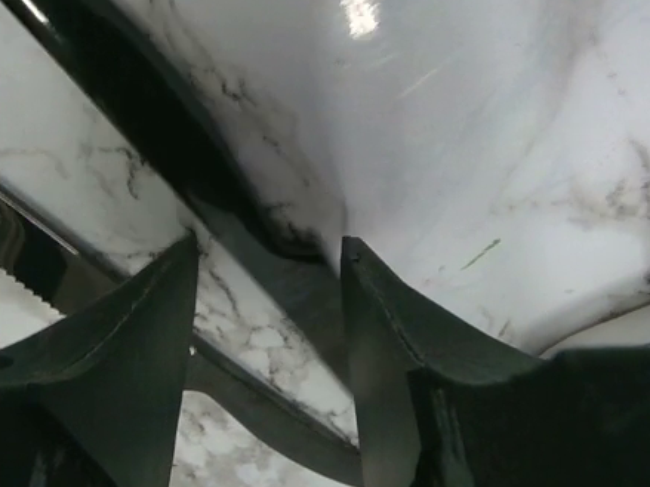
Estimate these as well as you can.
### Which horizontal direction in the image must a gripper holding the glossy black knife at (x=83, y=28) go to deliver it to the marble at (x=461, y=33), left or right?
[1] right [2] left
1

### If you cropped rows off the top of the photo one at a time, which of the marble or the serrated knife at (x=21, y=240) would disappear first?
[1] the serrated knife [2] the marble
2

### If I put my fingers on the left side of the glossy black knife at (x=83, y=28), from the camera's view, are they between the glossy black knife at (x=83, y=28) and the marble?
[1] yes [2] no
2

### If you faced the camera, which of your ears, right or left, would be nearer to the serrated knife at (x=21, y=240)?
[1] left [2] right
2

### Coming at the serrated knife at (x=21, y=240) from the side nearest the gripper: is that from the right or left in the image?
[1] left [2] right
2

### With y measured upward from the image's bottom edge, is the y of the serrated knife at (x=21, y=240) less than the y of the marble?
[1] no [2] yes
2

